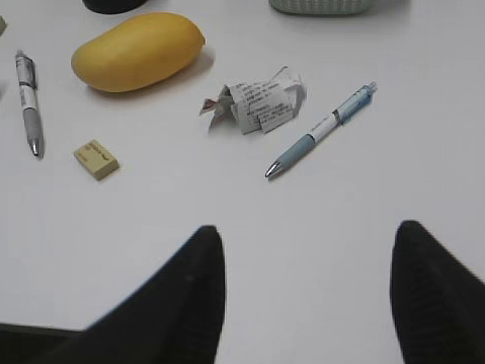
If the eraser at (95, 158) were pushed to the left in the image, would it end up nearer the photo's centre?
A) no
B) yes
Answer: A) no
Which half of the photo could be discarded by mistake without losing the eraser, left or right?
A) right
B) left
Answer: A) right
